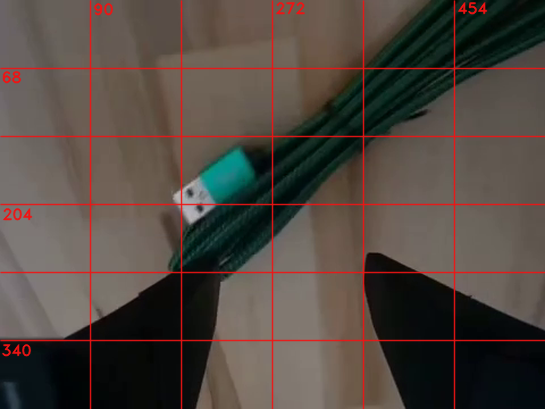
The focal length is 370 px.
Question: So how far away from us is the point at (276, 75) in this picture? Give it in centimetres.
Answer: 11.0 cm

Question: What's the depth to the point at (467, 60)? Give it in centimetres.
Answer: 10.7 cm

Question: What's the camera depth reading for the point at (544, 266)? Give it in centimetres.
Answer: 14.9 cm

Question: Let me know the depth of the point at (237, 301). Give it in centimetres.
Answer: 15.2 cm

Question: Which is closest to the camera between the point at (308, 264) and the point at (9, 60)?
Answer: The point at (9, 60)

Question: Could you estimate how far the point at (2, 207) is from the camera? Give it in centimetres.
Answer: 12.8 cm

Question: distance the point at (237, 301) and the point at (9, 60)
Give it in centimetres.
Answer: 11.3 cm

